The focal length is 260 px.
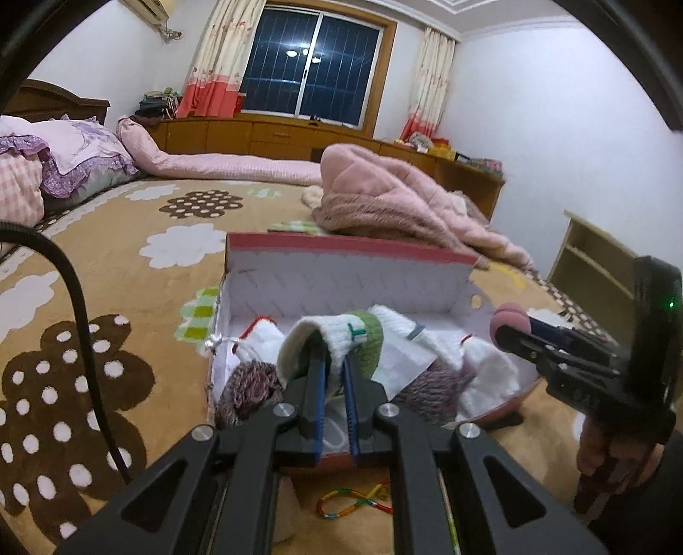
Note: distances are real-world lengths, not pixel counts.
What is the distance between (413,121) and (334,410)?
114.06 inches

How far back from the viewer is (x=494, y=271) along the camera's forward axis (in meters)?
0.53

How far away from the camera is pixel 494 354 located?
0.22m

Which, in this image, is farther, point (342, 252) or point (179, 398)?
point (342, 252)

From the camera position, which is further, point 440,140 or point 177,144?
point 440,140

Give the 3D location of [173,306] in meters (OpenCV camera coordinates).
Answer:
(-0.173, 0.016, 0.252)

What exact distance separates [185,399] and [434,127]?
3.10 m

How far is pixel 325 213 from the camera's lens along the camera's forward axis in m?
0.52

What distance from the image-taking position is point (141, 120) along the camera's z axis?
4.692ft

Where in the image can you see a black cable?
(81,324)

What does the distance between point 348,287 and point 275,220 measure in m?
0.34

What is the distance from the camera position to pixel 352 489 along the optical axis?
13.3 cm

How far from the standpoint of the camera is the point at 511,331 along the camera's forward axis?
0.545ft

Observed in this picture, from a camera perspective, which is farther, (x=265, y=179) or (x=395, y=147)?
(x=395, y=147)

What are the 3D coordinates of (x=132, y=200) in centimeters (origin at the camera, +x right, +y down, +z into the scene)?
(-56.3, -26.1, 55.3)

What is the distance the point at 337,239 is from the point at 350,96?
292.6 cm

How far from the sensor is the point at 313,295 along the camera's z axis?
25.9 centimetres

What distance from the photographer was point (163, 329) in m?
0.22
